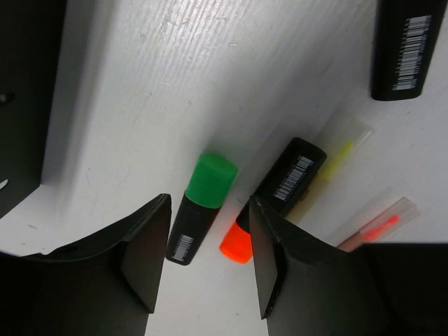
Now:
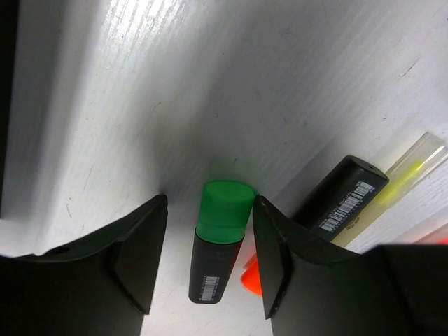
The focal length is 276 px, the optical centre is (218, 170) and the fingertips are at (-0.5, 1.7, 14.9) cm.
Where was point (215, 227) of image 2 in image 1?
[201, 191]
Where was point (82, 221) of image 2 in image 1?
[97, 188]
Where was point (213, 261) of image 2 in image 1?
[192, 220]
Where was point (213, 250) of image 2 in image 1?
[194, 210]
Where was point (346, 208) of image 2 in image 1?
[293, 180]
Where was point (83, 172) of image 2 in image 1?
[98, 147]
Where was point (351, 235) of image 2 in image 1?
[305, 207]
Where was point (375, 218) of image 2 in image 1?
[321, 191]
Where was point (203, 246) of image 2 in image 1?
[188, 205]
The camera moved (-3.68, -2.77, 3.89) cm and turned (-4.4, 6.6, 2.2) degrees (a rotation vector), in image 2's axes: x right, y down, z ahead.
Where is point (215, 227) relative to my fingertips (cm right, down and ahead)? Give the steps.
Same point in image 1: (201, 191)
Lens distortion: small
With the camera's turn undone = (201, 191) rotated by (4.4, -6.6, -2.2) degrees = (169, 171)
Shift in y = 171 - 227 = -56 px
Pixels from centre = 171 - 170 = 1 px
Depth = (focal length · move down - pixels from centre · move ahead) / shift = (276 · (-2.77) - 1 · 3.89) / (-56) = (-764.52 - 3.89) / (-56) = -768.41 / (-56) = 13.7 cm
Right of the camera = (x - centre x) · depth / focal length = (215 - 218) · 13.7 / 276 = -0.1 cm
Down from the camera = (y - centre y) · depth / focal length = (227 - 170) · 13.7 / 276 = 2.8 cm
From the fingertips = (right, down, depth) - fingertips = (-0.1, 2.8, 13.7) - (-0.5, 1.7, 14.9) = (0.4, 1.1, -1.2) cm
Between the fingers? yes
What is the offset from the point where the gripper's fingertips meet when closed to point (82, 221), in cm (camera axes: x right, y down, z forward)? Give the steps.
Same point in image 1: (97, 188)
Lens distortion: small
With the camera's turn undone = (97, 188) rotated by (4.4, -6.6, -2.2) degrees = (58, 173)
Shift in y = 173 - 221 = -48 px
Pixels from centre = 173 - 170 = 3 px
Depth = (focal length · move down - pixels from centre · move ahead) / shift = (276 · (-2.77) - 3 · 3.89) / (-48) = (-764.52 - 11.67) / (-48) = -776.19 / (-48) = 16.2 cm
Right of the camera = (x - centre x) · depth / focal length = (82 - 218) · 16.2 / 276 = -8.0 cm
Down from the camera = (y - centre y) · depth / focal length = (221 - 170) · 16.2 / 276 = 3.0 cm
From the fingertips = (right, down, depth) - fingertips = (-8.0, 3.0, 16.2) - (-0.5, 1.7, 14.9) = (-7.5, 1.3, 1.3) cm
Between the fingers? no
